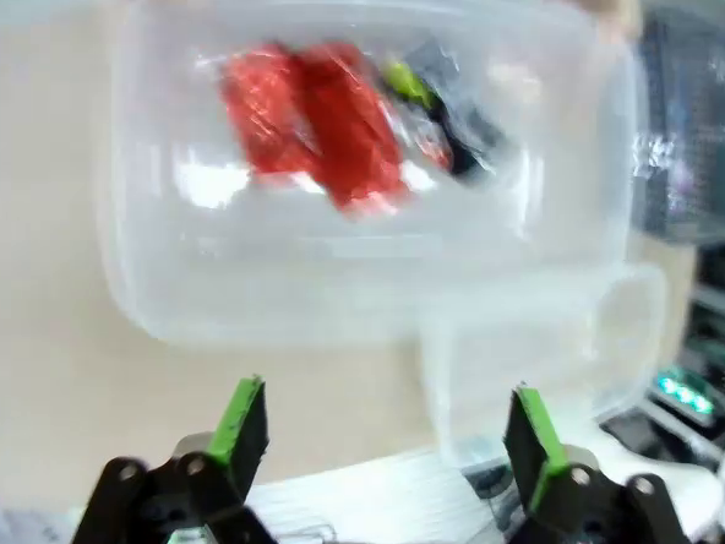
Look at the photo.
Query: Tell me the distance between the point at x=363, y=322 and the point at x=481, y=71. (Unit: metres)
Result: 0.313 m
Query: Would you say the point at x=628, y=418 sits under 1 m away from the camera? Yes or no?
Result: No
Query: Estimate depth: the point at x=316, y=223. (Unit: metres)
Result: 0.448 m
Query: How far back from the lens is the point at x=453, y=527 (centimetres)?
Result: 82.7 cm
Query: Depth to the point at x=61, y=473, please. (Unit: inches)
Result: 17.1 in
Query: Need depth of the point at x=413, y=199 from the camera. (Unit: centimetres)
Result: 46.9 cm
